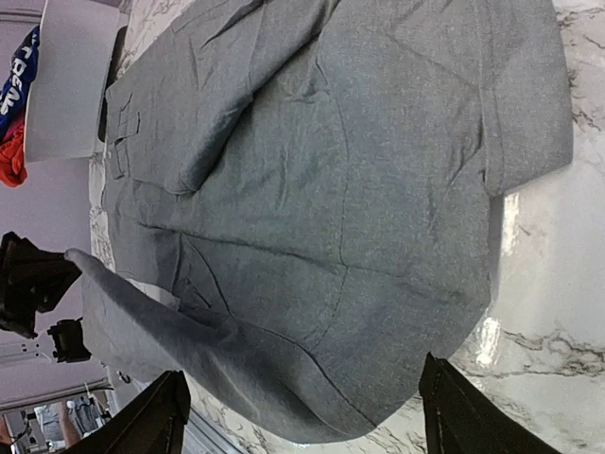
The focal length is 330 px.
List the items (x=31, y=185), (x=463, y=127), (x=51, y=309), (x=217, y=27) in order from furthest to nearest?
(x=31, y=185) → (x=51, y=309) → (x=217, y=27) → (x=463, y=127)

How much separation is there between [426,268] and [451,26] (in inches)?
4.85

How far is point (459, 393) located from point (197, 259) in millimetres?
273

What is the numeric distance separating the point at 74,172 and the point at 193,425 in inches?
25.89

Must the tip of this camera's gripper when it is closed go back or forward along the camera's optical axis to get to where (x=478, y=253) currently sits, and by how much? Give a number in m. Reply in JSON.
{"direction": "forward", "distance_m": 0.026}

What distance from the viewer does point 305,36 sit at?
179 mm

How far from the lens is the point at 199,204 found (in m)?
0.284

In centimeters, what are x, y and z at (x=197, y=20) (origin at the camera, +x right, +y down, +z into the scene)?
(-9.8, -20.4, 27.2)

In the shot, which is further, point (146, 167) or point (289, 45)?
point (146, 167)

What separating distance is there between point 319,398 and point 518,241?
14.0 cm

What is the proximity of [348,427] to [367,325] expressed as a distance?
2.43 inches

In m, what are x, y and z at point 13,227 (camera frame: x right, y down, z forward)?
(-0.684, 0.006, 0.587)

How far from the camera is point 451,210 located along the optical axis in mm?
126

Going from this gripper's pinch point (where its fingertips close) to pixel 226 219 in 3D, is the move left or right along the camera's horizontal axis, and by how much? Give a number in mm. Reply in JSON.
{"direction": "left", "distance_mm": 57}

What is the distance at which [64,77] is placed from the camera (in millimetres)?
432

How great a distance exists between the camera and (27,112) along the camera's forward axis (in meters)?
0.404

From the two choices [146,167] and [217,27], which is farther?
[146,167]

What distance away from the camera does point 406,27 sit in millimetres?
139

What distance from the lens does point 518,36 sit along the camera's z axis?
11.0 cm

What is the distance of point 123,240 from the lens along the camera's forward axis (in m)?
0.480

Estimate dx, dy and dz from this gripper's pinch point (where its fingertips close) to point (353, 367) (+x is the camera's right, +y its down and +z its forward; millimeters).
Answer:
(32, 29, 78)

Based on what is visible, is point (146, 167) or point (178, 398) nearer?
point (178, 398)

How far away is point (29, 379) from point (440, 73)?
1.044m

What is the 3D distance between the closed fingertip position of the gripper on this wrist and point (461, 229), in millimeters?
90

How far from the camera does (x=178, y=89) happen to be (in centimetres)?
30.4

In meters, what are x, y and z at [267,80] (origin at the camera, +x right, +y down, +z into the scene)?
(-0.018, -0.100, 0.210)

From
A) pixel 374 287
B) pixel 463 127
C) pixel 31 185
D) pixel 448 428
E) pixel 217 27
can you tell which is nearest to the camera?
pixel 448 428
